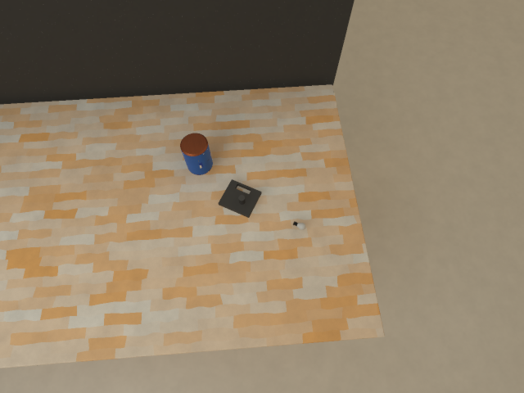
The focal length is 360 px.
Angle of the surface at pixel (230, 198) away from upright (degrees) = 90
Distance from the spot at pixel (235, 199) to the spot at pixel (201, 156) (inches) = 6
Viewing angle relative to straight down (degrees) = 26
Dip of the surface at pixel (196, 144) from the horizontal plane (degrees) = 0
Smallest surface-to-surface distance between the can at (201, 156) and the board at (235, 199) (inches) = 3
